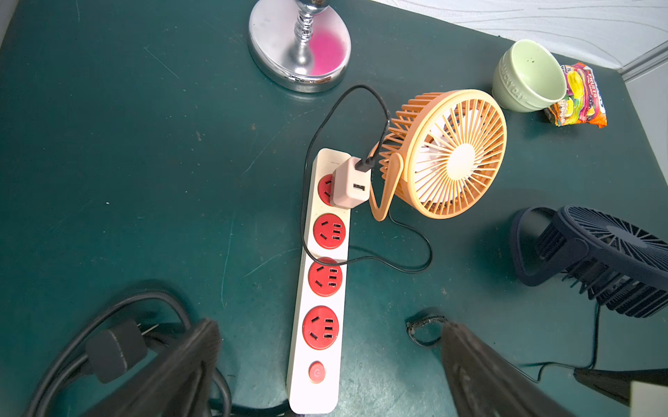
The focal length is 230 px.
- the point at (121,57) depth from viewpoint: 25.9 centimetres
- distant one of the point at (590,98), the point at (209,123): the point at (590,98)
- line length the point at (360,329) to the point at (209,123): 28.2 centimetres
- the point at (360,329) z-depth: 26.6 centimetres
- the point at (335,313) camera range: 23.5 centimetres
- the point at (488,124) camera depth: 24.0 centimetres
